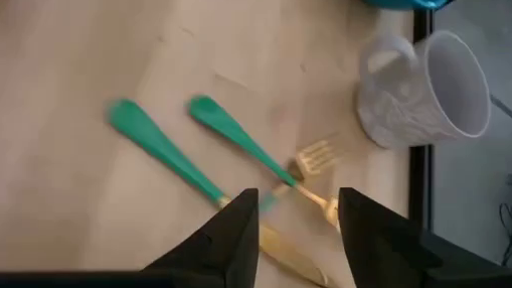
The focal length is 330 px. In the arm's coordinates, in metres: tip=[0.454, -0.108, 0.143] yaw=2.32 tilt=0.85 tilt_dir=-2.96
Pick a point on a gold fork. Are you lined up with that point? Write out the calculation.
Gold fork: at (316, 155)
Where the gripper would land if it went straight down: (172, 228)
Gap right in the picture ≈ 0.131 m
Gap up in the picture ≈ 0.073 m
Picture right, in the arm's axes = (cos(yaw), sin(yaw)) = (cos(2.32), sin(2.32)) = (-0.681, 0.732)
Picture up, in the arm's axes = (-sin(yaw), cos(yaw)) = (-0.732, -0.681)
Move = gap right × picture right + gap up × picture up = 0.131 × (-0.681, 0.732) + 0.073 × (-0.732, -0.681) = (-0.143, 0.046) m
Goal = tip + move = (0.454, -0.108) + (-0.143, 0.046) = (0.311, -0.062) m
Distance to move = √((-0.143)² + 0.046²) = 0.150 m
Lined up (within 0.02 m)? 0.150 ≥ 0.02, so no
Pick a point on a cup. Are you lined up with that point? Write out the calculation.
Cup: at (424, 89)
Where the gripper would land if it went straight down: (172, 228)
Gap right in the picture ≈ 0.176 m
Gap up in the picture ≈ 0.116 m
Picture right, in the arm's axes = (cos(yaw), sin(yaw)) = (cos(2.32), sin(2.32)) = (-0.681, 0.732)
Picture up, in the arm's axes = (-sin(yaw), cos(yaw)) = (-0.732, -0.681)
Move = gap right × picture right + gap up × picture up = 0.176 × (-0.681, 0.732) + 0.116 × (-0.732, -0.681) = (-0.205, 0.050) m
Goal = tip + move = (0.454, -0.108) + (-0.205, 0.050) = (0.249, -0.058) m
Distance to move = √((-0.205)² + 0.050²) = 0.211 m
Lined up (within 0.02 m)? 0.211 ≥ 0.02, so no
